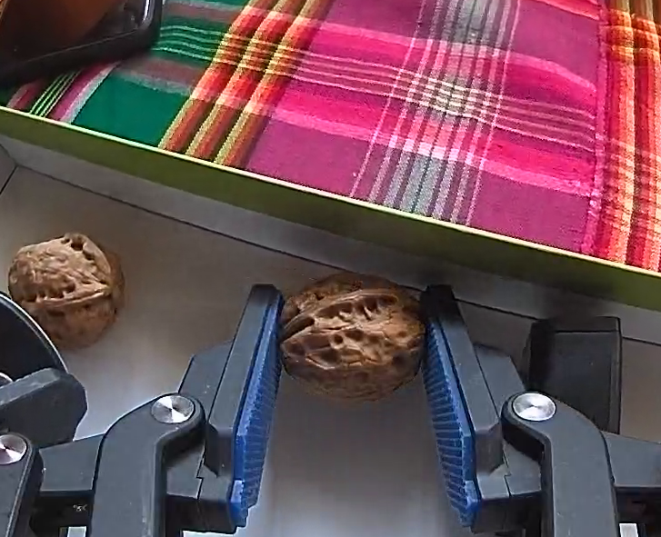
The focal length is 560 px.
Operator: How far back from the lens is the spot at (472,450)? [cm]
Robot: ~7.8 centimetres
Operator: Compared with the spot at (203,229), is the spot at (195,24) farther from the camera? Reply YES or NO.
Robot: YES
Operator: Give me the depth of the spot at (235,258). [cm]
Robot: ~14.3 centimetres
Operator: Pick the farther one: the spot at (245,425) or the spot at (33,248).
Robot: The spot at (33,248)
Operator: Tell me the distance from the camera to the spot at (65,58). [cm]
Robot: ~17.7 centimetres
